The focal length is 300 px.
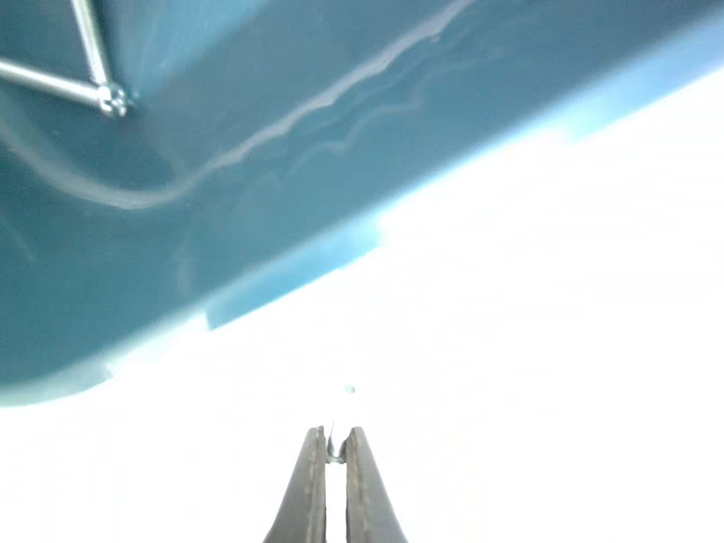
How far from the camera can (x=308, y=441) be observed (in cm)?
8.5

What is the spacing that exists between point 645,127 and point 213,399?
19.1 cm

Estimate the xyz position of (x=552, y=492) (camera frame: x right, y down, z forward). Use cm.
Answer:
(11.0, 12.0, 18.8)

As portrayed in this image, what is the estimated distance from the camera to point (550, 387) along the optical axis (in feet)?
0.482

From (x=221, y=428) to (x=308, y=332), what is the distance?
77mm

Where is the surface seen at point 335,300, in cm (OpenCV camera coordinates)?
(-1.1, 1.1, 12.1)

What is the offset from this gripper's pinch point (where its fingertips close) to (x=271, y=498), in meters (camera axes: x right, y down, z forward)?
(-0.050, 0.082, 0.090)

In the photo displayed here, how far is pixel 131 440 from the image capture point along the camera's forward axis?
0.515ft

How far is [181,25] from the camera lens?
0.238 feet

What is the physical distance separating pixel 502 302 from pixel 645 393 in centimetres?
8.9

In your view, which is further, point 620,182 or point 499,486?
point 499,486

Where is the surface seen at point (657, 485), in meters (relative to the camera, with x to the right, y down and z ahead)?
(0.165, 0.112, 0.185)

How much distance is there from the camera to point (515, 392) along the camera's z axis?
0.485 feet

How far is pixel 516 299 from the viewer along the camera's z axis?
12.4 centimetres

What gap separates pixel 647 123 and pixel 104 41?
15.1cm

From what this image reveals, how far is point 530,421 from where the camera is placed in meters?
0.158

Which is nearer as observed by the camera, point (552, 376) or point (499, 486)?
point (552, 376)

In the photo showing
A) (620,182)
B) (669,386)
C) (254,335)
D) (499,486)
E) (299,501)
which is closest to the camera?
(299,501)

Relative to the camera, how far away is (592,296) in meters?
0.124

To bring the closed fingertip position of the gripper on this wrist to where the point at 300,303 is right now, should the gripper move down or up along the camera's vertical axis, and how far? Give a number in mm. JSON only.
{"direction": "up", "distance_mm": 37}

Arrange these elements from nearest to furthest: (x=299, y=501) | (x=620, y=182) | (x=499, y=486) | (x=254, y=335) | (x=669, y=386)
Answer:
(x=299, y=501)
(x=620, y=182)
(x=254, y=335)
(x=669, y=386)
(x=499, y=486)

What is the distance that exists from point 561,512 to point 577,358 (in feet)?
0.405

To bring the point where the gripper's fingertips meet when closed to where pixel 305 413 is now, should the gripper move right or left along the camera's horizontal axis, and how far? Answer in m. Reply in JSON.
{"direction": "left", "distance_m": 0.022}

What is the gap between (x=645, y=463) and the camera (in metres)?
0.175

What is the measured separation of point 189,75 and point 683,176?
150 mm

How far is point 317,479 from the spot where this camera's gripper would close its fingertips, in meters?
0.024

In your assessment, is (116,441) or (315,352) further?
(116,441)
